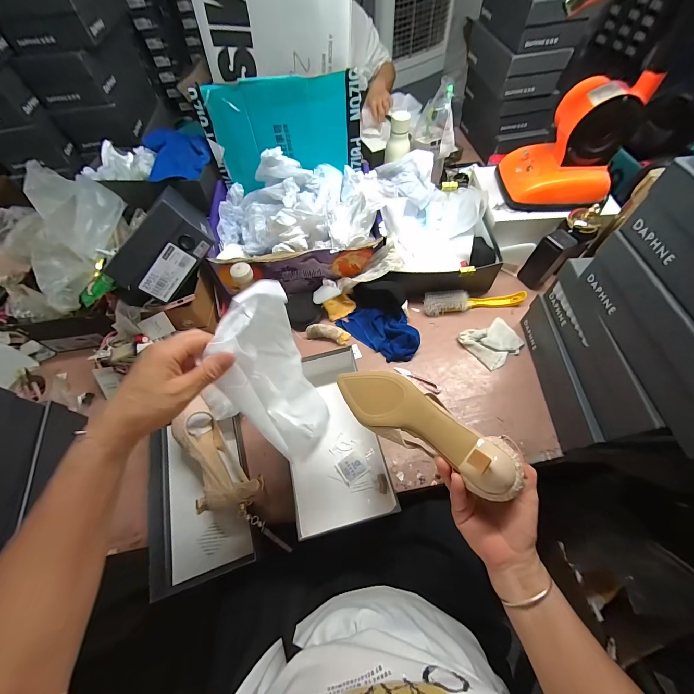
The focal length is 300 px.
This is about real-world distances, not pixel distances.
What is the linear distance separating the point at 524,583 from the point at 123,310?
2.575ft

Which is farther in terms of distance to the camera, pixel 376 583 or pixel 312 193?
pixel 312 193

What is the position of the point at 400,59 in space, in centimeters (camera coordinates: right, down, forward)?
(32.8, -176.9, 183.2)

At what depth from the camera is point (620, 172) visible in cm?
75.7

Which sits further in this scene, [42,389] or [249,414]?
[42,389]

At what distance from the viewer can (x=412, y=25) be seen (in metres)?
1.71

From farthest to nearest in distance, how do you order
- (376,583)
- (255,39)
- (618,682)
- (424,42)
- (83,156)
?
(424,42) > (83,156) > (255,39) > (376,583) > (618,682)

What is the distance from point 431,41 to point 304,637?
276.3cm

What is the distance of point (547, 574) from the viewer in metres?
0.32

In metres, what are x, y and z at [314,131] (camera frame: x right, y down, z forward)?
(-0.076, -0.503, 0.695)

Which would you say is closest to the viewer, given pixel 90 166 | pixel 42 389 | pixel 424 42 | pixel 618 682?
pixel 618 682

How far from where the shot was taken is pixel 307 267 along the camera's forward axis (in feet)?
2.24

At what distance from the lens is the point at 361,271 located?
712 millimetres

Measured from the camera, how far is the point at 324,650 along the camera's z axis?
0.33 meters

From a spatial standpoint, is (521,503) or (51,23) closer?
(521,503)

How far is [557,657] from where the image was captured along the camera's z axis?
0.29 m

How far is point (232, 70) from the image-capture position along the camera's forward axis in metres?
0.60

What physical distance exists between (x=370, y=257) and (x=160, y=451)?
0.59 metres

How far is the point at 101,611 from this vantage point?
74.9 cm

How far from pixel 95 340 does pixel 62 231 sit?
0.24 m

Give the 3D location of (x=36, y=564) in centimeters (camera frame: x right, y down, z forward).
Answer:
(-22.2, 15.6, 21.4)

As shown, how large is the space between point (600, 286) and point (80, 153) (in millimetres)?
1256

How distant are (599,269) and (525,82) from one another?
0.69 m
